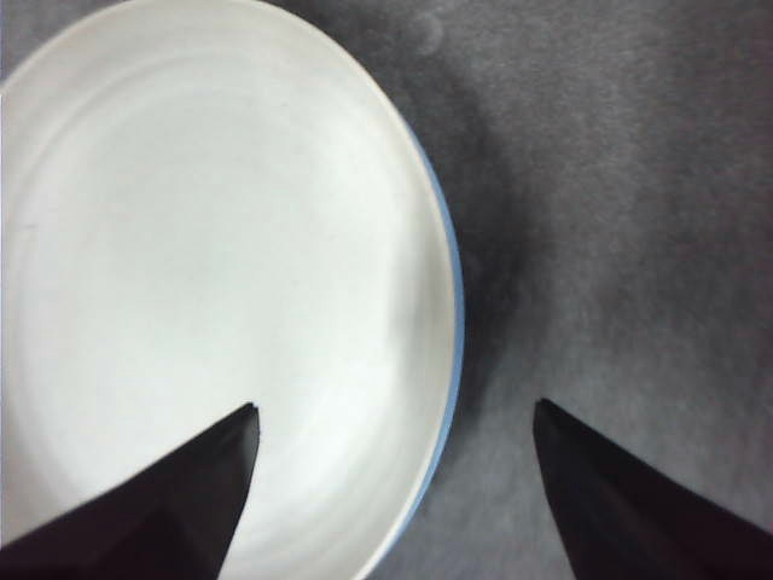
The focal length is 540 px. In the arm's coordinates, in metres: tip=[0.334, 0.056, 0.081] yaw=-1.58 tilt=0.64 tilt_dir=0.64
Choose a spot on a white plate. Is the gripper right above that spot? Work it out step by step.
White plate: at (205, 267)
Going straight down, the gripper lands at: (438, 409)
Gap right in the picture ≈ -0.095 m
Gap up in the picture ≈ 0.045 m
Picture right, in the arm's axes = (cos(yaw), sin(yaw)) = (cos(-1.58), sin(-1.58)) = (-0.009, -1.000)
Picture up, in the arm's axes = (-sin(yaw), cos(yaw)) = (1.000, -0.009)
Move = gap right × picture right + gap up × picture up = -0.095 × (-0.009, -1.000) + 0.045 × (1.000, -0.009) = (0.046, 0.095) m
Target = tip + move = (0.334, 0.056) + (0.046, 0.095) = (0.380, 0.151) m
Distance to move = √(0.046² + 0.095²) = 0.106 m
Lined up (within 0.02 m)? 0.106 ≥ 0.02, so no
